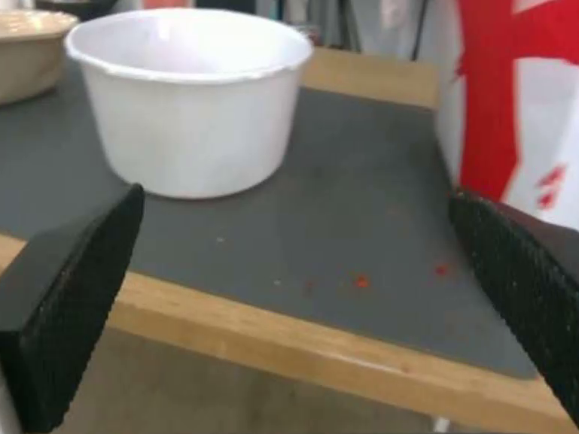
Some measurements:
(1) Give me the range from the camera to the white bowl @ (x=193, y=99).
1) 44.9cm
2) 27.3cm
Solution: 2
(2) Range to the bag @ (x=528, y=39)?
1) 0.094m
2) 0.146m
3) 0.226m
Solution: 3
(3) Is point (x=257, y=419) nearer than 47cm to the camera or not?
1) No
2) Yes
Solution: 1
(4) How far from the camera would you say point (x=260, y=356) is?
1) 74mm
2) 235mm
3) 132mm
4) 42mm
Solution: 2
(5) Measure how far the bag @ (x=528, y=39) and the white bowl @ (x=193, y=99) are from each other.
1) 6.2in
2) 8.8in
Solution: 2
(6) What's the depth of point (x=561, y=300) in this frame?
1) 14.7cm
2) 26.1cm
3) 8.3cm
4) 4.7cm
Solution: 3
